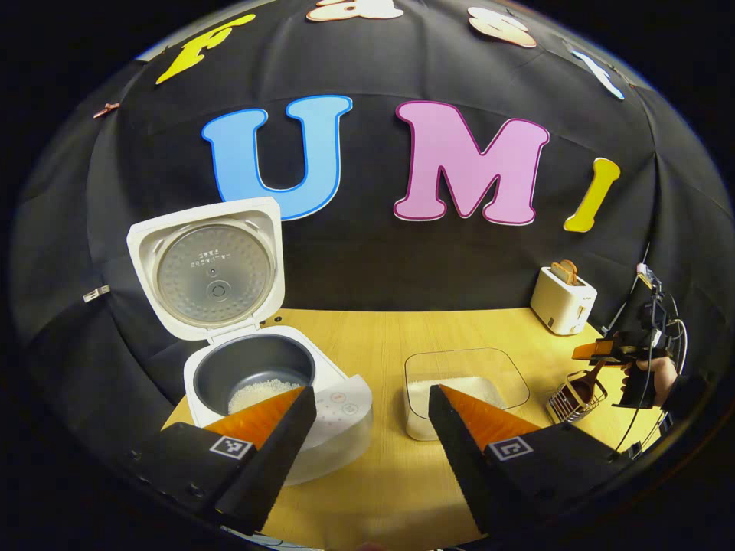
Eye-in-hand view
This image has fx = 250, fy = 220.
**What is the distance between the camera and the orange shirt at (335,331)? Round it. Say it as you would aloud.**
no orange shirt in view

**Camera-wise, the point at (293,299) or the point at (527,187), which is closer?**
the point at (527,187)

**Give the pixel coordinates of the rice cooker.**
(282,383)

